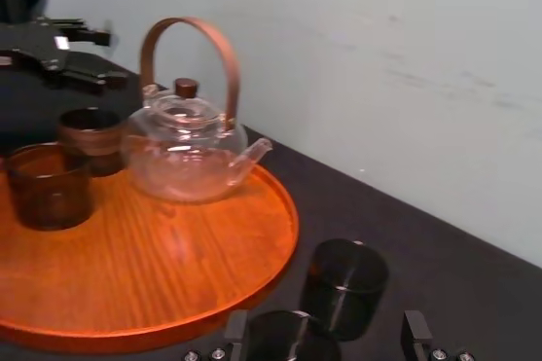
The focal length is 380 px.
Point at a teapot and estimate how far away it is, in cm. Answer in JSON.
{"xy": [186, 152], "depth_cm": 40.7}
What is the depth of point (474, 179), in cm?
50.0
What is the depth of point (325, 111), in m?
0.586
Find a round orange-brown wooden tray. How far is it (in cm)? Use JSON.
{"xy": [149, 274], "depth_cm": 33.4}
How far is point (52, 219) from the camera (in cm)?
34.7
